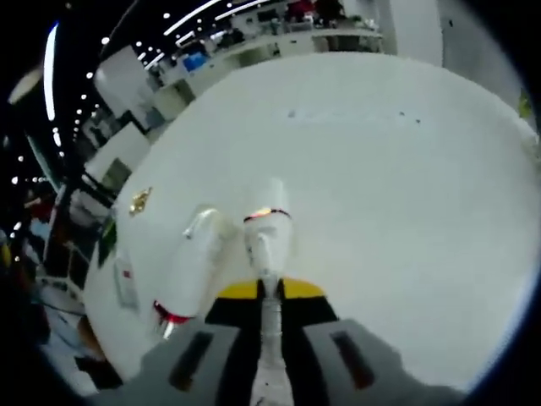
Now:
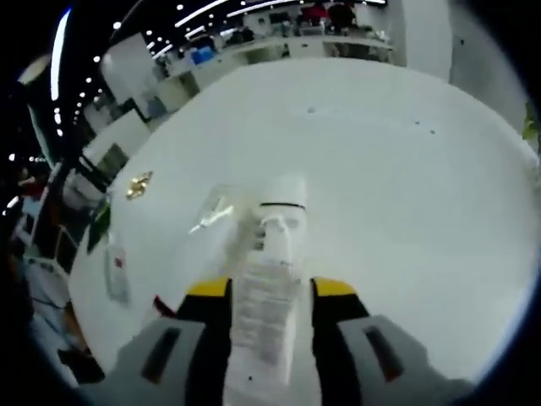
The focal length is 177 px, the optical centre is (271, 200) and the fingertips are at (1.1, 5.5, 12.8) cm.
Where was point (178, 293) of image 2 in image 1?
[178, 298]
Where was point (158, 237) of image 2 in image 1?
[159, 248]
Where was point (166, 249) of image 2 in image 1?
[167, 258]
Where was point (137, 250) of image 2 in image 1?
[142, 262]
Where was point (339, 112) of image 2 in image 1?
[322, 112]
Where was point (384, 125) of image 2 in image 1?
[368, 121]
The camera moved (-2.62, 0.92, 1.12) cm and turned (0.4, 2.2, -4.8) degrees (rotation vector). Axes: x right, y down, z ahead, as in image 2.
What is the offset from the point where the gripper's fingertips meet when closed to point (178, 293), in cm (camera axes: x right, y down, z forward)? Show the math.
Match in image 1: (178, 298)
Lens distortion: too large to triangulate
Depth: about 14.8 cm
Right of the camera: about -9.7 cm
Down from the camera: about 9.8 cm
From the fingertips = (right, down, depth) - fingertips = (-9.7, 9.8, 14.8) - (1.1, 5.5, 12.8) = (-10.8, 4.3, 2.0) cm
Would closing now pinch that exact spot? no
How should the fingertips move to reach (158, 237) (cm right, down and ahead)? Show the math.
Match in image 1: (159, 248)
Lens distortion: too large to triangulate
Depth: about 19.7 cm
Right of the camera: about -15.0 cm
Down from the camera: about 4.9 cm
From the fingertips = (right, down, depth) - fingertips = (-15.0, 4.9, 19.7) - (1.1, 5.5, 12.8) = (-16.1, -0.6, 6.9) cm
Would closing now pinch that exact spot? no
